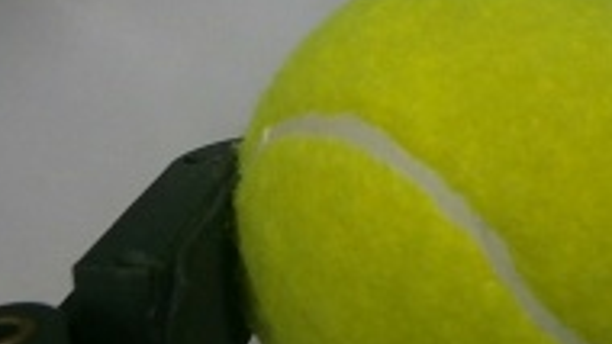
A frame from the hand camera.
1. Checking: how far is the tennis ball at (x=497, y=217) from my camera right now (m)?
0.063 m
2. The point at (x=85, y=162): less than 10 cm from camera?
No
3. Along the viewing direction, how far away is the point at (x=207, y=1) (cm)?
20.2 cm
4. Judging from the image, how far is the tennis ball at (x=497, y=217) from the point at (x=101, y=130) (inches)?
5.7 in
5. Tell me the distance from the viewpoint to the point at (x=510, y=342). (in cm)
6.4 cm
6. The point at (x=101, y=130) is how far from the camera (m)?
0.190 m
